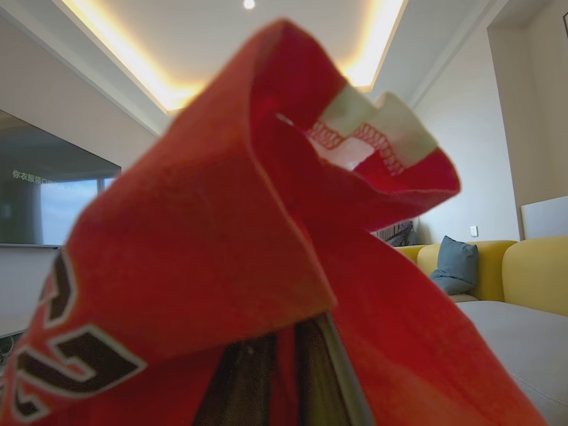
Query: Tell me how far into the scene the spot at [190, 37] sits, measured from the camera. No need to be exact.
Result: around 2.4 m
Query: depth check: the spot at [120, 92] vs the spot at [391, 29], which is farther
Result: the spot at [120, 92]
Query: Which of the spot at [436, 96] and the spot at [408, 33] is at the greater distance from the camera?
Result: the spot at [436, 96]
Query: I need the actual distance from the spot at [326, 18] to the spot at [391, 29], not the on-screen one. No need to be exact.
Result: around 0.5 m
Query: Compare the depth of the spot at [148, 133] and the spot at [326, 18]; which is closer to the camera?
Result: the spot at [326, 18]
Query: Estimate the real-world distance between the spot at [190, 37] and the spot at [120, 92]. No need to be exact.
Result: around 0.8 m
